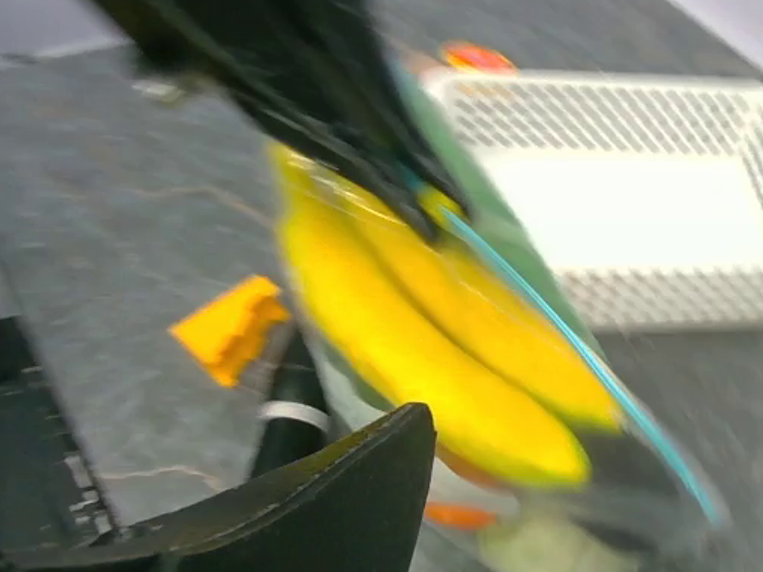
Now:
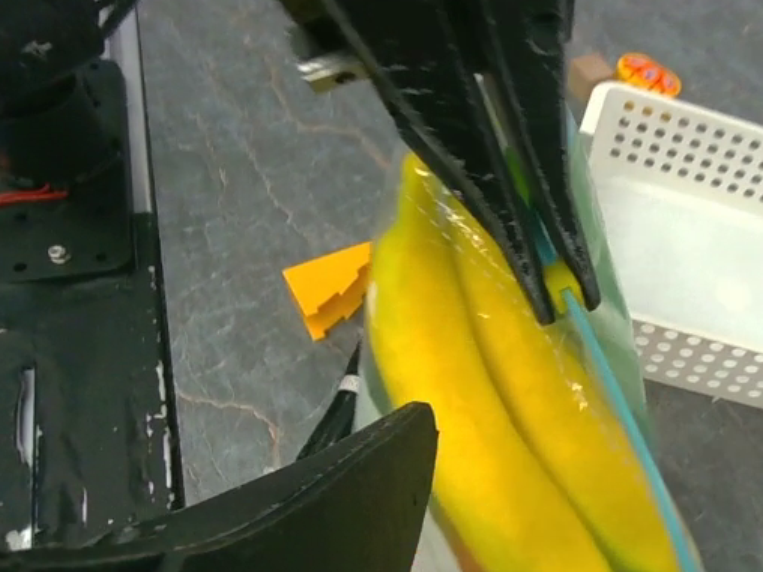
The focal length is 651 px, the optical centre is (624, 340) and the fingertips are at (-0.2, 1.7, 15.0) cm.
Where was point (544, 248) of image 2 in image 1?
[412, 180]
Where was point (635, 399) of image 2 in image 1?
[542, 285]
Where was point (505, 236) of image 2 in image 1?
[380, 183]
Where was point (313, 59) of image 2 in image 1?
[157, 79]
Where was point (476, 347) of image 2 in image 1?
[395, 287]
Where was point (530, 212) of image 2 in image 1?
[391, 155]
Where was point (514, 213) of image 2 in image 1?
[379, 159]
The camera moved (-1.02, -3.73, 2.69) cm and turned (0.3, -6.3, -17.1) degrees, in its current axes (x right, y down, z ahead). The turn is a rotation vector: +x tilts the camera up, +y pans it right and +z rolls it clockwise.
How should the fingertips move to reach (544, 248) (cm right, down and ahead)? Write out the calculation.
Match in image 1: (412, 180)
Lens distortion: small
Corrected for the turn = (412, 180) rotated by (-0.3, 6.3, 17.1) degrees = (542, 144)
Disparity in y = 144 − 248 = -104 px
Pixels from centre = 144 − 340 = -196 px
Depth = (focal length × move down − pixels from centre × move ahead) ÷ disparity = (651 × (-3.73) − (-196) × 2.69) ÷ (-104) = (-2428.23 − (-527.24)) ÷ (-104) = -1900.99 ÷ (-104) = 18.3 cm
Right of the camera = (x − centre x) × depth ÷ focal length = (544 − 624) × 18.3 ÷ 651 = -2.2 cm
Down from the camera = (y − centre y) × depth ÷ focal length = (248 − 340) × 18.3 ÷ 651 = -2.6 cm
Offset = (right, down, depth) − fingertips = (-2.2, -2.6, 18.3) − (-0.2, 1.7, 15.0) = (-2.0, -4.3, 3.3) cm
Between the fingers? no
